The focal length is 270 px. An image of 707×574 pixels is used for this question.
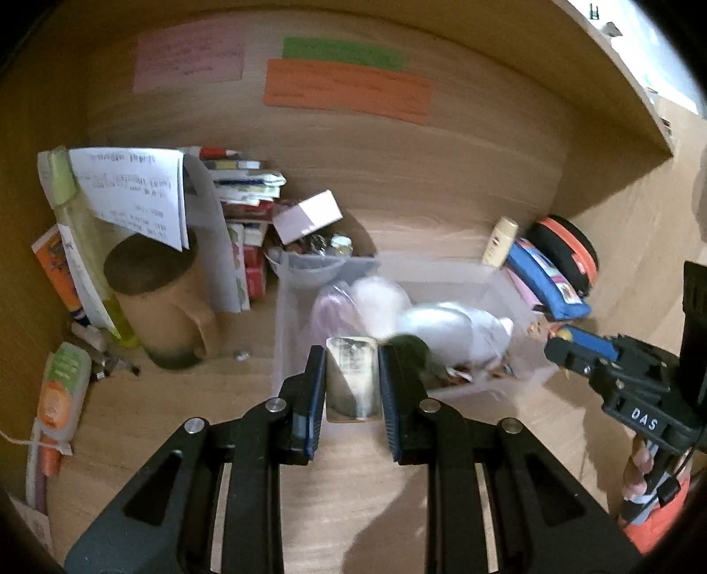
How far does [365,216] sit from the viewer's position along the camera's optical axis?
37.9 centimetres

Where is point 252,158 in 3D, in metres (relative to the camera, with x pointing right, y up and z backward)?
(-0.125, 0.156, -0.292)

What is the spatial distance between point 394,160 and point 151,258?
0.306 m

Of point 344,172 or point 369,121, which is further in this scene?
point 344,172

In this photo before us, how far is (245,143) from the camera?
0.910ft

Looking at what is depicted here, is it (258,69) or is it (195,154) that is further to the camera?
(195,154)

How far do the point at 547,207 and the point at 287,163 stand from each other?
0.481 metres

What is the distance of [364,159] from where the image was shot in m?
0.325

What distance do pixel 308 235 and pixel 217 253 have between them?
106mm

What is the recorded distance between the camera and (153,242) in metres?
0.183

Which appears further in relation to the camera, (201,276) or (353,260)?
(353,260)

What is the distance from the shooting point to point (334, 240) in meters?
0.323

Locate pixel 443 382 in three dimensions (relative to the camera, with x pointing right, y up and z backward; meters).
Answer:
(0.076, -0.082, -0.213)

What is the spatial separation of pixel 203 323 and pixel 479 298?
327 millimetres

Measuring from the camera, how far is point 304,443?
6.7 centimetres

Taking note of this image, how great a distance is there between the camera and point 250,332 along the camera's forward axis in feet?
0.900

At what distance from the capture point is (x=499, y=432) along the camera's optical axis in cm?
6.3
